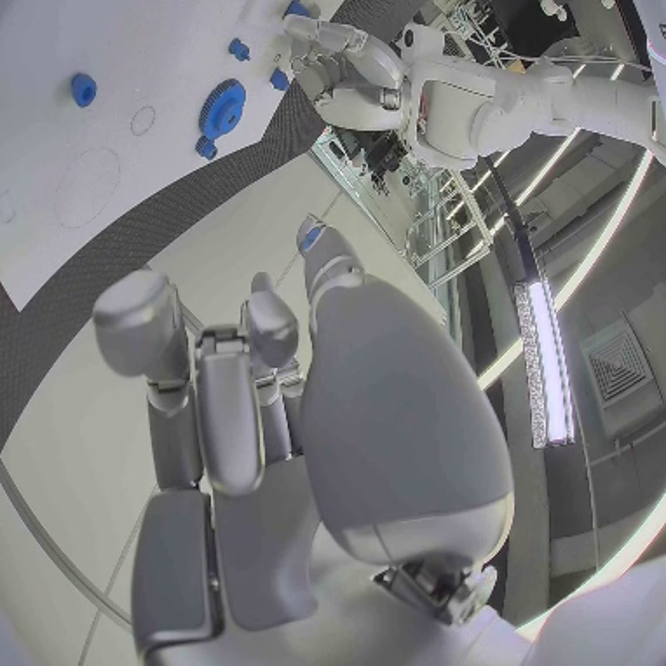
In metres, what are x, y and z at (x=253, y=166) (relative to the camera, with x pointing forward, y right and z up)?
(0.434, -0.169, 0.280)

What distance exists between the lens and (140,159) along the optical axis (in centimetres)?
15.2

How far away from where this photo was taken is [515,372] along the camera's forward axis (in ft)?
6.579

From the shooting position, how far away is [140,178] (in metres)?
0.169

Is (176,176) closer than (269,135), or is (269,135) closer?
(176,176)

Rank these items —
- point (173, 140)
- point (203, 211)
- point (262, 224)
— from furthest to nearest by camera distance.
point (262, 224) > point (203, 211) > point (173, 140)

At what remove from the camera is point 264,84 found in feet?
0.768

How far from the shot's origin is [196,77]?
0.139 m

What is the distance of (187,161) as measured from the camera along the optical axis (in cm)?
22.4

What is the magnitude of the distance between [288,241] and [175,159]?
0.971 metres

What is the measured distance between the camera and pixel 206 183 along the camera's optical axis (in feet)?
1.039

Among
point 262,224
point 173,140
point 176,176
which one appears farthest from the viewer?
point 262,224

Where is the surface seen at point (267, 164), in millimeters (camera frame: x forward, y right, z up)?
(503, -160, 326)

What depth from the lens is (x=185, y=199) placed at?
29.1cm

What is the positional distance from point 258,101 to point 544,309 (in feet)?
2.495

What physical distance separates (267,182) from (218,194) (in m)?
0.798

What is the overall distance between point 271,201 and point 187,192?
0.890m

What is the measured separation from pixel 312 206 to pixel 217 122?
1.118 m

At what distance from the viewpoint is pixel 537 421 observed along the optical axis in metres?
0.442

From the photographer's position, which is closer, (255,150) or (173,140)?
(173,140)

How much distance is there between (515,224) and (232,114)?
2.626ft

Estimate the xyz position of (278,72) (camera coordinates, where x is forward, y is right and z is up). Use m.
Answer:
(0.228, -0.073, 0.271)

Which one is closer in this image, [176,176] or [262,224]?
[176,176]
